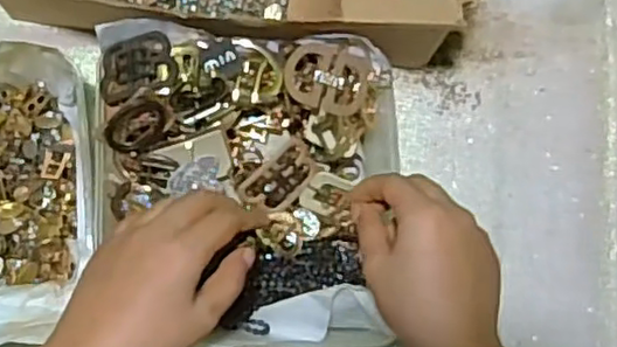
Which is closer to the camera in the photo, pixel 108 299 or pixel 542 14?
pixel 108 299

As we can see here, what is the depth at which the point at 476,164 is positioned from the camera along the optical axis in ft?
1.831

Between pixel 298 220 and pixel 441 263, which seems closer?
pixel 441 263

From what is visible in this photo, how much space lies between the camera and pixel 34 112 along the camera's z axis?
494 millimetres

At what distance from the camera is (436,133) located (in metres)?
0.560

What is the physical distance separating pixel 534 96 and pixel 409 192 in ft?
0.658

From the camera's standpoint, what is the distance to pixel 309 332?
464 millimetres

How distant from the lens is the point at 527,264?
0.549m

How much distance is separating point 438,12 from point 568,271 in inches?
8.68

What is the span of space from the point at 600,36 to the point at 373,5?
0.709 ft

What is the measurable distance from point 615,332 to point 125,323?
36.1 centimetres

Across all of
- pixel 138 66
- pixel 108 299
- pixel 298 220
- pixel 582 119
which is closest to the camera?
pixel 108 299

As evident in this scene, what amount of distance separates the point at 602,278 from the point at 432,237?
0.219 metres

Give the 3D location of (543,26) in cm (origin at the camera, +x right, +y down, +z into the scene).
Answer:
(17.5, -11.0, 57.7)

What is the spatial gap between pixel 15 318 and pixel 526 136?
1.233ft

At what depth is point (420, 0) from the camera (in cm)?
45.9

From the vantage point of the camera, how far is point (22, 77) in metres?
0.488

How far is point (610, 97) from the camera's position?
0.575 m

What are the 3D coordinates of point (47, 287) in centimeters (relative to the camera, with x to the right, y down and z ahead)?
(-16.5, 7.3, 45.9)

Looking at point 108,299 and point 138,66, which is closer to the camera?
point 108,299

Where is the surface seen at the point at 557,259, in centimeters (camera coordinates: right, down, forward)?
(17.8, 6.3, 55.1)

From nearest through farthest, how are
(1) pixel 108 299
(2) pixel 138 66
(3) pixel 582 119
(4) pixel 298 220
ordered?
(1) pixel 108 299, (2) pixel 138 66, (4) pixel 298 220, (3) pixel 582 119

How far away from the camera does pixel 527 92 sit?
0.567 meters
